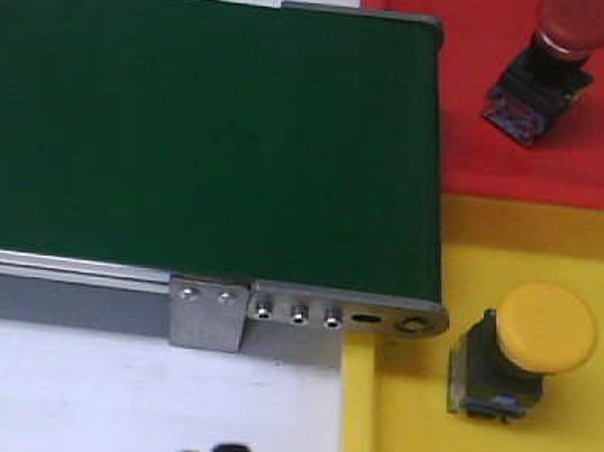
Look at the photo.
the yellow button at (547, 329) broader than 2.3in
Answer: No.
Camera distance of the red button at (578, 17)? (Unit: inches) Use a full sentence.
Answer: The distance between the lens and the red button at (578, 17) is 14.4in.
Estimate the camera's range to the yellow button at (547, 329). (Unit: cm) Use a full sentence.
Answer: Measured from the camera, the yellow button at (547, 329) is 29.6cm away.
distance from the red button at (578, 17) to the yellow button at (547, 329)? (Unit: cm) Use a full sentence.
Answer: The yellow button at (547, 329) lies at a distance from the red button at (578, 17) of about 16.6cm.
